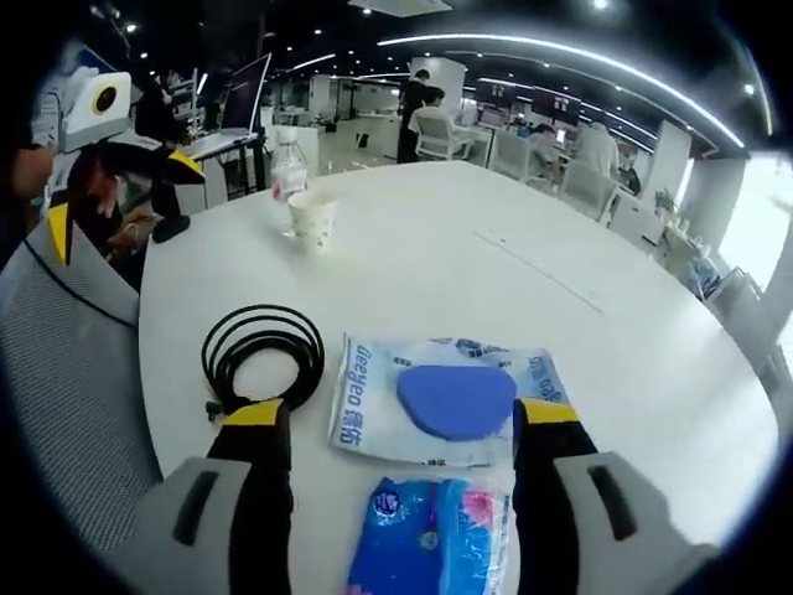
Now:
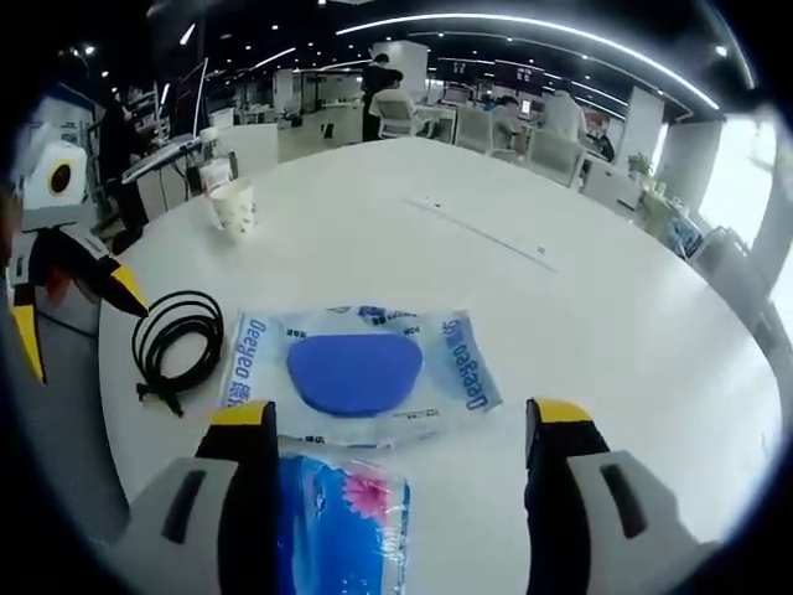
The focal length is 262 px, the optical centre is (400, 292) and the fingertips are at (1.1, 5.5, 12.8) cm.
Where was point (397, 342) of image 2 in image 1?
[493, 374]
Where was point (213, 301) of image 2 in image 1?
[306, 320]
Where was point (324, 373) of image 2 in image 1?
[434, 401]
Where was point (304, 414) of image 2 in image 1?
[421, 440]
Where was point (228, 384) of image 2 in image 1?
[340, 413]
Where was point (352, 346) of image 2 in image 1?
[455, 376]
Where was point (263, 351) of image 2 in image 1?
[373, 378]
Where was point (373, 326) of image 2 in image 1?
[470, 358]
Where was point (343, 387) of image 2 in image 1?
[453, 414]
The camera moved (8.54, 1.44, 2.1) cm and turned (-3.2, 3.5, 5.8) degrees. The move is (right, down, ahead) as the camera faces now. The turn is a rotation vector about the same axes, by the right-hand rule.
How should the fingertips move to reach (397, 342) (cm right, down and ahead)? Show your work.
In image 1: (493, 374)
Lens distortion: too large to triangulate
Depth by eye ≈ 21.3 cm
Right of the camera = (x − centre x) × depth ÷ focal length = (397 − 400) × 21.3 ÷ 262 = -0.2 cm
Down from the camera = (y − centre y) × depth ÷ focal length = (342 − 292) × 21.3 ÷ 262 = 4.1 cm
Offset = (right, down, depth) − fingertips = (-0.2, 4.1, 21.3) − (1.1, 5.5, 12.8) = (-1.3, -1.4, 8.5) cm
Between the fingers? no
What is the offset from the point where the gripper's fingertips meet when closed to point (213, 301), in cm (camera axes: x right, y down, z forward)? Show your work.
In image 1: (306, 320)
Lens distortion: too large to triangulate
Depth by eye ≈ 21.1 cm
Right of the camera ≈ -18.5 cm
Down from the camera ≈ 1.0 cm
Offset = (right, down, depth) − fingertips = (-18.5, 1.0, 21.1) − (1.1, 5.5, 12.8) = (-19.6, -4.5, 8.3) cm
Between the fingers? no
